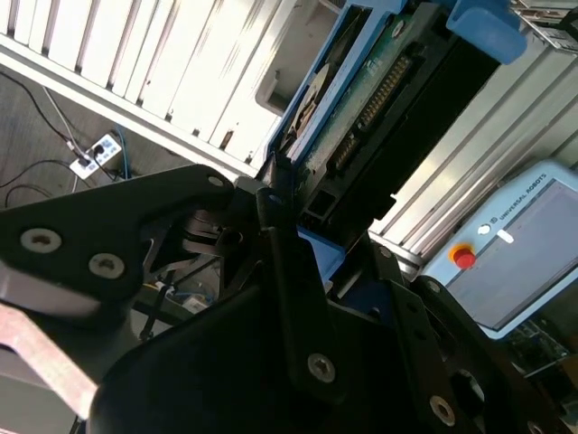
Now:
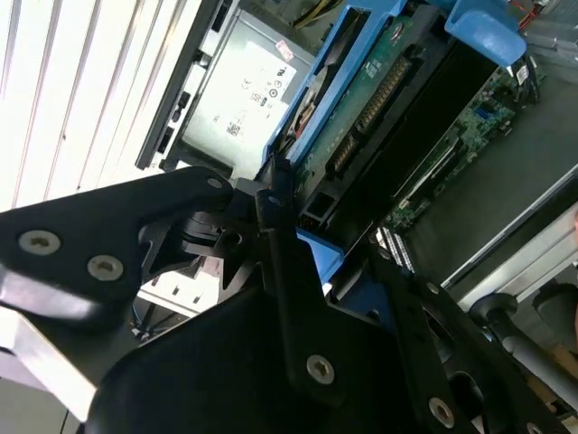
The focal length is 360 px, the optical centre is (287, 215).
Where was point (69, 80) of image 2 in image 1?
out of view
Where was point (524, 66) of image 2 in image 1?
out of view
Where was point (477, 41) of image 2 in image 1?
moved
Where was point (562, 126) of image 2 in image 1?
out of view
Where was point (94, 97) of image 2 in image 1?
out of view
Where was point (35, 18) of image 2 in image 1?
out of view
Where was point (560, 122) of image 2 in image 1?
out of view
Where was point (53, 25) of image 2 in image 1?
out of view
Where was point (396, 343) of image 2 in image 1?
on the gripper
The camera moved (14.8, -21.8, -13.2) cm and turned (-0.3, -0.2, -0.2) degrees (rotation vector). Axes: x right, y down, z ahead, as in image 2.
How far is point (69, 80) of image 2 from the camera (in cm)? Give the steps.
Match in image 1: out of view, so can't triangulate
Estimated depth ≈ 44.2 cm
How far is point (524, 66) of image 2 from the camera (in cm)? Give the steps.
Match in image 1: out of view, so can't triangulate
Estimated depth ≈ 34.5 cm
